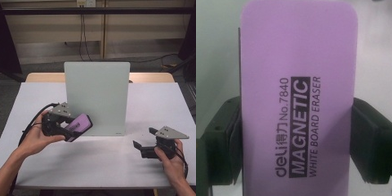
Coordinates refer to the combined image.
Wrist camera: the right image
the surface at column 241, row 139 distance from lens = 8 centimetres.
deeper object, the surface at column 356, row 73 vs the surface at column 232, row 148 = The surface at column 356, row 73.
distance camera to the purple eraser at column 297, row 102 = 8 centimetres.
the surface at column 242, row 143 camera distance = 8 centimetres.
